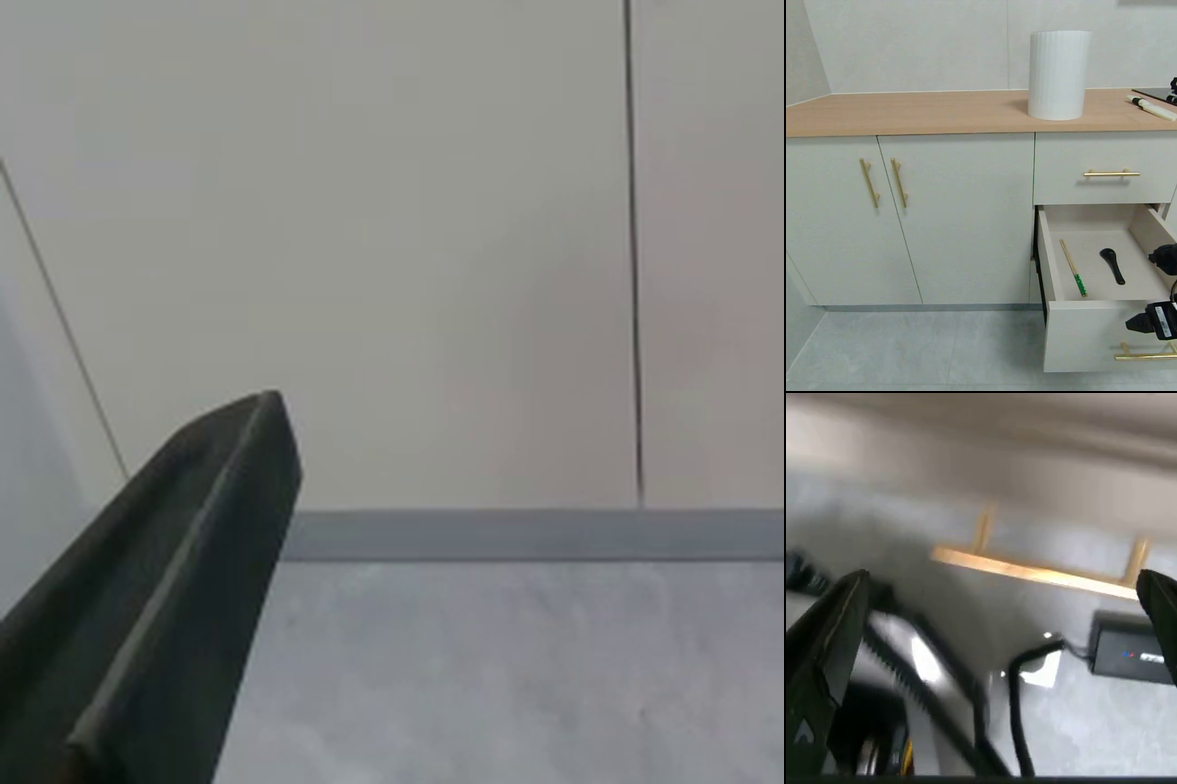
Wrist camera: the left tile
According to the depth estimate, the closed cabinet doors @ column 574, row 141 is 29.3 inches from the camera.
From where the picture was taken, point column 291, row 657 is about 39.3 inches away.
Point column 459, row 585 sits 41.1 inches from the camera.
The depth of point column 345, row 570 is 42.6 inches.
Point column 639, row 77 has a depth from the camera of 28.0 inches.
